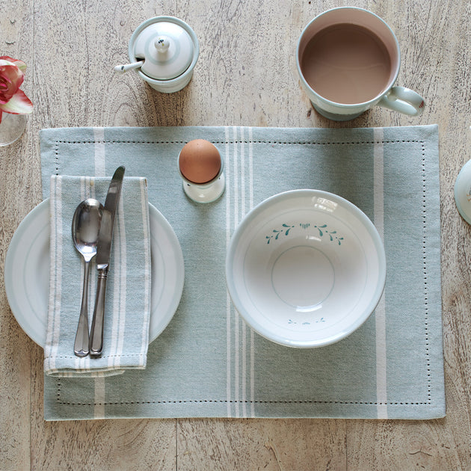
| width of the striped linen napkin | 11 cm. |
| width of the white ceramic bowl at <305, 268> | 17 cm. |
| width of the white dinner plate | 20 cm. |
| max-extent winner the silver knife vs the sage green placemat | The sage green placemat. |
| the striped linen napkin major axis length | 22 cm. |
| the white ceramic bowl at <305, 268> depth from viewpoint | 81 cm. |
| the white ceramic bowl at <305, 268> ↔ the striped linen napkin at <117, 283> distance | 21 cm. |
